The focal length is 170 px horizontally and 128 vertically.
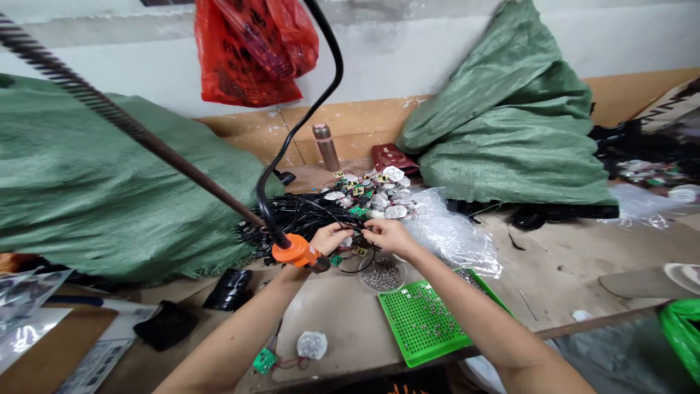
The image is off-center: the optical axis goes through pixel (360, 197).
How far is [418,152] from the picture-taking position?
701 mm

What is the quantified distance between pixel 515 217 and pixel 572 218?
176 millimetres

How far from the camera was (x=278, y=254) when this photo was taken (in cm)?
17.2

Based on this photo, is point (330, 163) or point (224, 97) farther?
point (330, 163)

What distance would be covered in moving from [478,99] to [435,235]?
1.610 ft

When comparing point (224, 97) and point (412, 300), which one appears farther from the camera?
point (224, 97)

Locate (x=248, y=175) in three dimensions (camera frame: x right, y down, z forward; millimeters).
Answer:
(-328, -87, 509)

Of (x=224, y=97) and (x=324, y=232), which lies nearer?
(x=324, y=232)

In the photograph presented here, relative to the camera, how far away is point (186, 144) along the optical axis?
0.410 metres

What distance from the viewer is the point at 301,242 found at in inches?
6.96

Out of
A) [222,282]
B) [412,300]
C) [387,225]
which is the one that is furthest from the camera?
[222,282]

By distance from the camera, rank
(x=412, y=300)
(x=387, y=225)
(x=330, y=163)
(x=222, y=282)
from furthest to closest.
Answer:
(x=330, y=163)
(x=222, y=282)
(x=412, y=300)
(x=387, y=225)

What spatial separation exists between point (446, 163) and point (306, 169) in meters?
0.629

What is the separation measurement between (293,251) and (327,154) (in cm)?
64.7

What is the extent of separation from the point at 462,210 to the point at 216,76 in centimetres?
85.6

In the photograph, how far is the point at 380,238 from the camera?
0.354m

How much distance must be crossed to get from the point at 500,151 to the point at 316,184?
0.664 m

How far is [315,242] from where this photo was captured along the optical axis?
36.0 centimetres

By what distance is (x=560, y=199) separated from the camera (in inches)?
18.60

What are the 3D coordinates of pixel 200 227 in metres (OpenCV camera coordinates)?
(-0.385, 0.096, 0.418)

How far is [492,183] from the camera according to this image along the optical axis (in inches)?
18.74

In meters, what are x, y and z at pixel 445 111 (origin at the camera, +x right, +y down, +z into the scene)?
(0.259, -0.347, 0.525)

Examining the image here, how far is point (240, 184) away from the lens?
480mm
